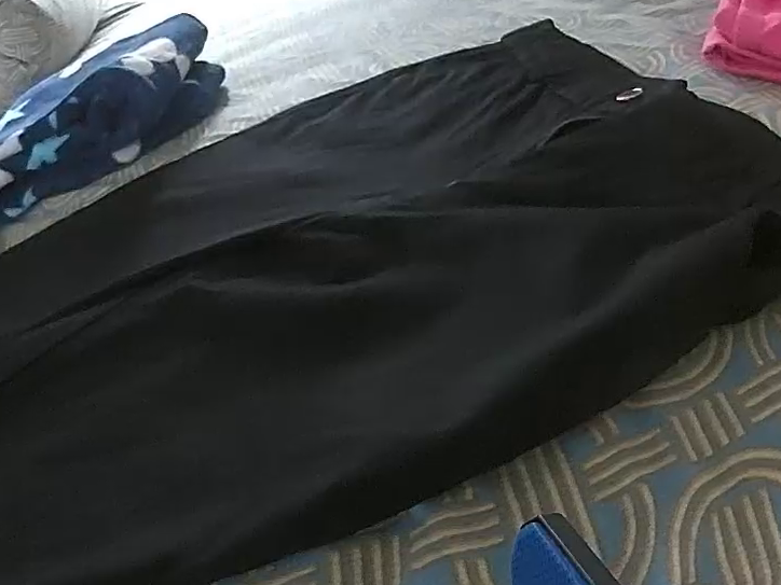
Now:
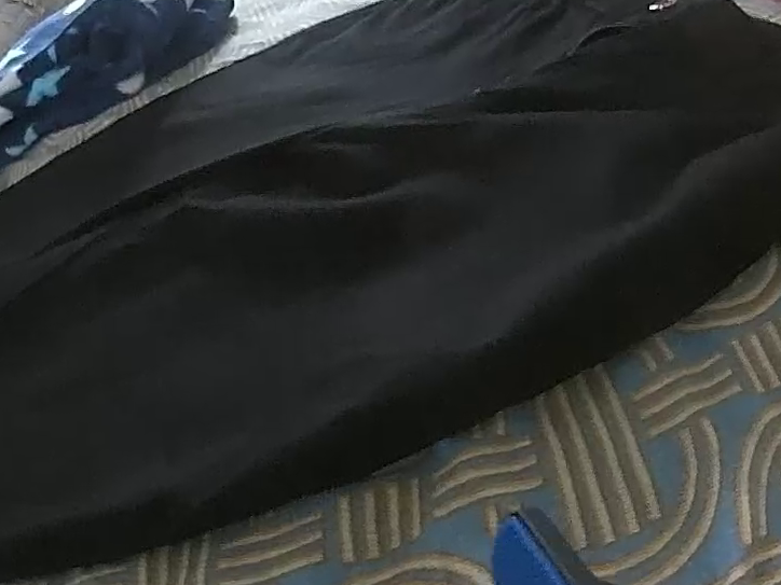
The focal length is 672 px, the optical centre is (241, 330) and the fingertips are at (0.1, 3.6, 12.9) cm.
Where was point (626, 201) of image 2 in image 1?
[582, 294]
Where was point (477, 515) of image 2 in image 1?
[447, 568]
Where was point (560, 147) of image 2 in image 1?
[526, 241]
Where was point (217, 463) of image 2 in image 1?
[221, 524]
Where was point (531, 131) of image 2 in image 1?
[501, 225]
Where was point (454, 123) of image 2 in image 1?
[432, 215]
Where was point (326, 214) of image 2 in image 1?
[314, 299]
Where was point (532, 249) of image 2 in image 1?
[498, 336]
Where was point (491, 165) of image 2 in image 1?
[464, 257]
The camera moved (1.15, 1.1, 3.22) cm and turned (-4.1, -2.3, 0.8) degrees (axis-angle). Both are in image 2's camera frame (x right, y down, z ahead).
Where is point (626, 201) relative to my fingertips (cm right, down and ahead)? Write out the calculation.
In image 1: (582, 294)
Lens distortion: too large to triangulate
Estimated depth ≈ 20.4 cm
Right of the camera ≈ 13.5 cm
Down from the camera ≈ -4.5 cm
Offset = (right, down, depth) - fingertips = (13.5, -4.5, 20.4) - (0.1, 3.6, 12.9) = (13.4, -8.1, 7.5) cm
Between the fingers? no
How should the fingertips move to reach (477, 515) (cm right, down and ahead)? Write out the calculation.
In image 1: (447, 568)
Lens distortion: too large to triangulate
Estimated depth ≈ 16.7 cm
Right of the camera ≈ 6.3 cm
Down from the camera ≈ 4.9 cm
Offset = (right, down, depth) - fingertips = (6.3, 4.9, 16.7) - (0.1, 3.6, 12.9) = (6.2, 1.3, 3.8) cm
Between the fingers? no
